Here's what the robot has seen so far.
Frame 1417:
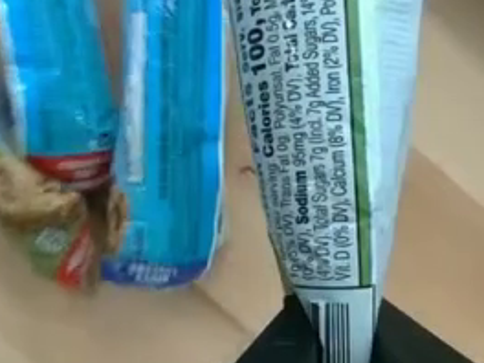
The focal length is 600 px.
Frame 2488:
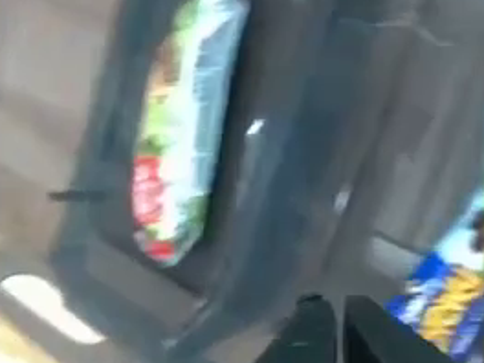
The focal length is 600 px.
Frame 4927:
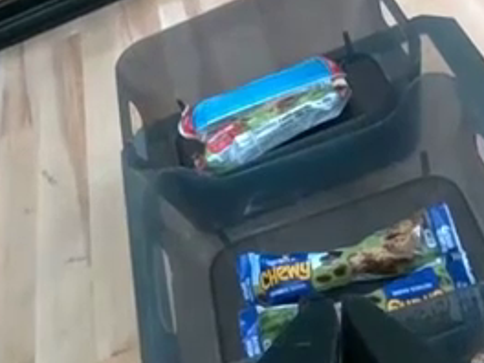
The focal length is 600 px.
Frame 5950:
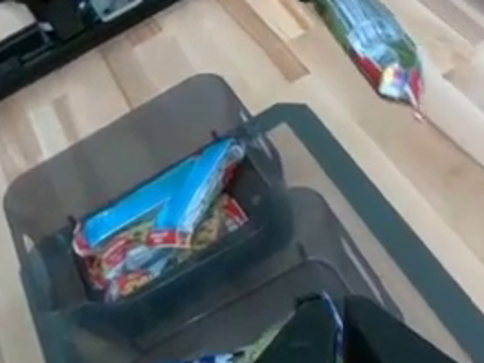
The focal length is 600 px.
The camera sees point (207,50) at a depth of 63.7 centimeters.
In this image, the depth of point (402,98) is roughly 30.6 centimeters.
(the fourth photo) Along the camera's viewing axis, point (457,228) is 43.3 centimeters out.
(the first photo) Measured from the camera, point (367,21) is 8.7 centimeters away.
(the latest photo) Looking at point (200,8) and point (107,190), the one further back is point (200,8).
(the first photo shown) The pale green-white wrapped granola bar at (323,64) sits 8.7 centimeters from the camera.
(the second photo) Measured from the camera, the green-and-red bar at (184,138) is 25.0 centimeters away.
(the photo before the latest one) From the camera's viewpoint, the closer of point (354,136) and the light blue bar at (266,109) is point (354,136).
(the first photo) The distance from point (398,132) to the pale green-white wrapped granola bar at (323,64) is 1.6 centimeters.
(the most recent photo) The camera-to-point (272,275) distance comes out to 45.2 centimeters.
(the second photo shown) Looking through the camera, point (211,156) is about 25.3 centimeters away.
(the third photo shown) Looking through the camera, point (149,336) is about 39.0 centimeters away.
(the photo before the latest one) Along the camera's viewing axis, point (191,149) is 45.3 centimeters out.
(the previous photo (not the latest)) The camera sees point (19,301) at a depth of 45.1 centimeters.
